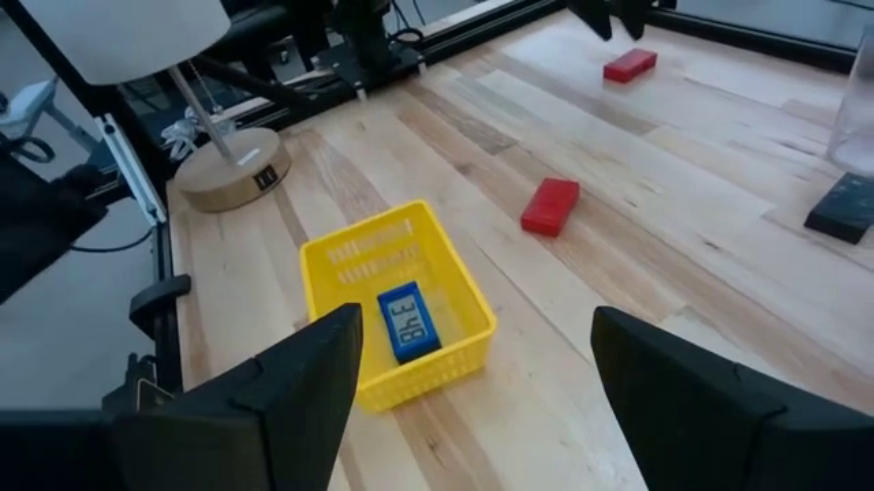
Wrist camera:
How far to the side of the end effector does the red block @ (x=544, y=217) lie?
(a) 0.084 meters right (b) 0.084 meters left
a

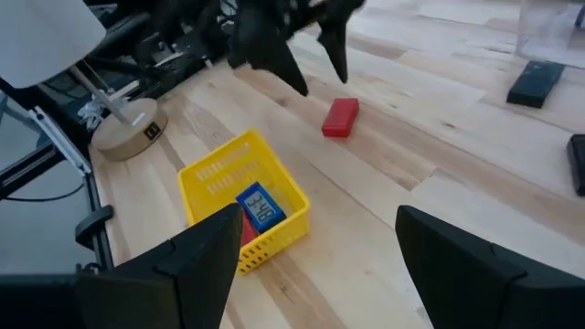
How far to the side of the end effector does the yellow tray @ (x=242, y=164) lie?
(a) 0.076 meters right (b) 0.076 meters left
b

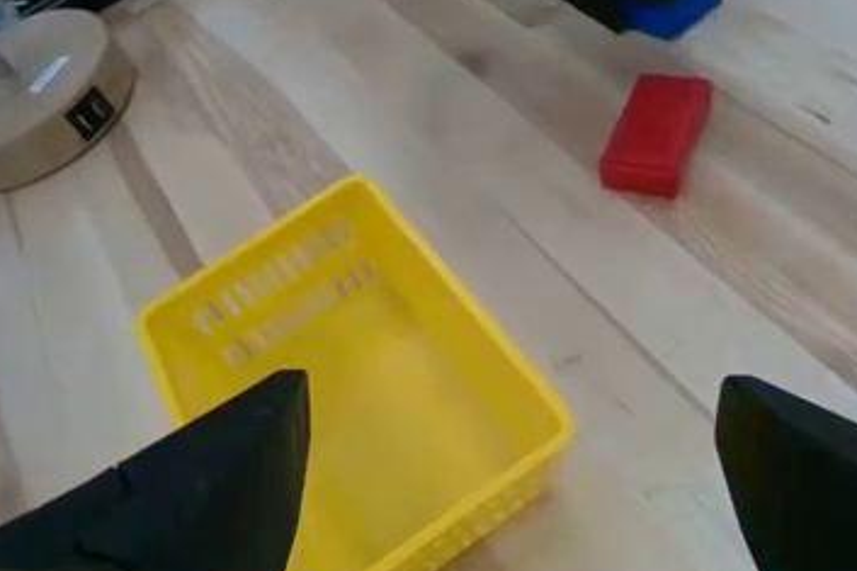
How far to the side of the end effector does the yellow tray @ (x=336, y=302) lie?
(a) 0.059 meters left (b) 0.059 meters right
a

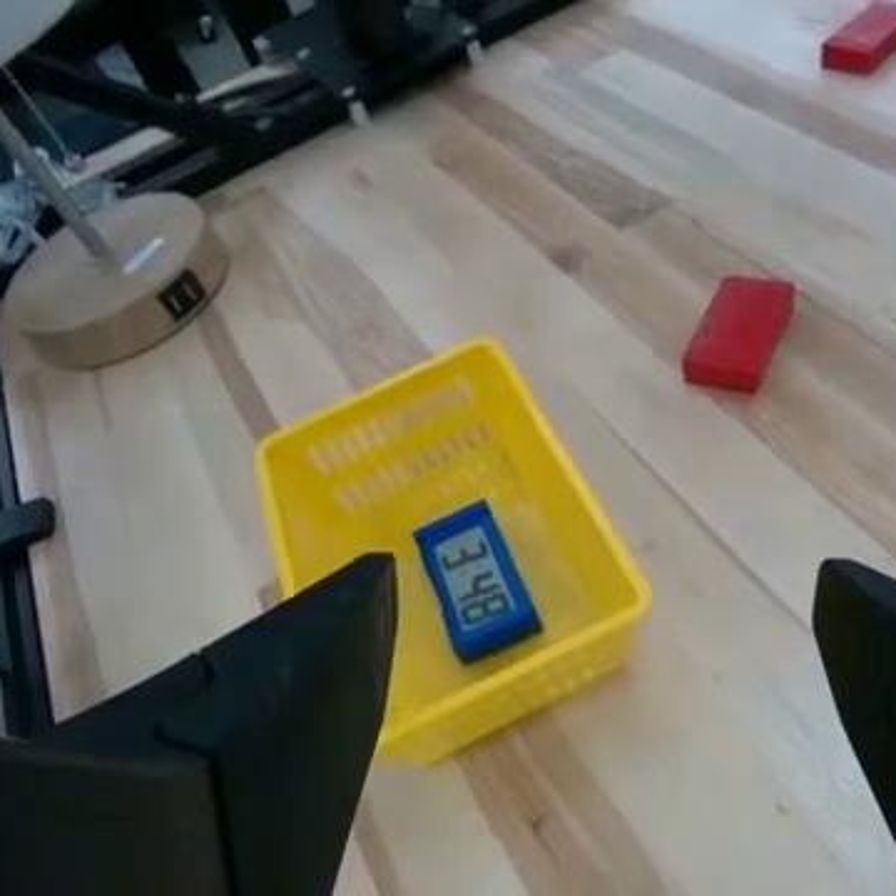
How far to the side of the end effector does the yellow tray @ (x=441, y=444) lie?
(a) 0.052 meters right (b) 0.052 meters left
b

